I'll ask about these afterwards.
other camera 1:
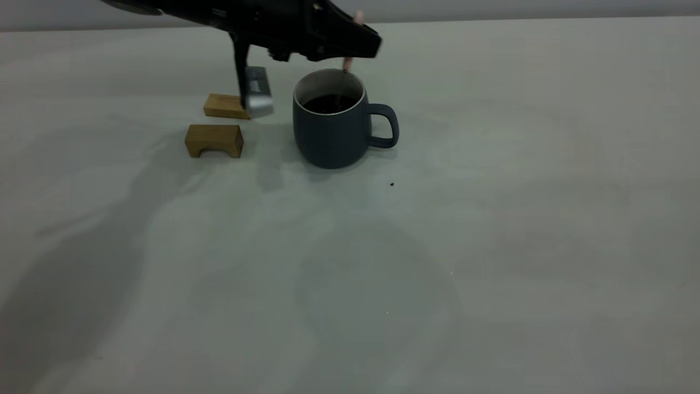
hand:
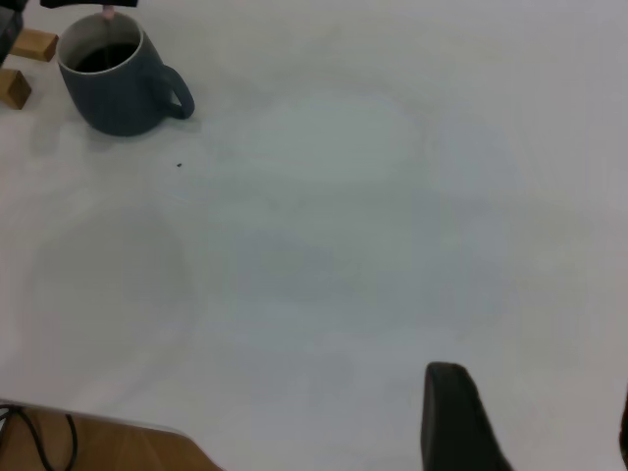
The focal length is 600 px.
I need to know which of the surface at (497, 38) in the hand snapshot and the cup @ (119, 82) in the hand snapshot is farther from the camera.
surface at (497, 38) in the hand snapshot
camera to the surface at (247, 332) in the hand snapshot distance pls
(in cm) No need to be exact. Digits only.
50
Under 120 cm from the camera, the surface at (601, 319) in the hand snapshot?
Yes
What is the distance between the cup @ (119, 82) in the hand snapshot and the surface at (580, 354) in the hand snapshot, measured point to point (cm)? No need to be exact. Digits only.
46
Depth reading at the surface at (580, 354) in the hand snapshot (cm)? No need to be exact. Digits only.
48
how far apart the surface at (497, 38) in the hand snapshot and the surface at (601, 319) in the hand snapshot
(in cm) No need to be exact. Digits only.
34
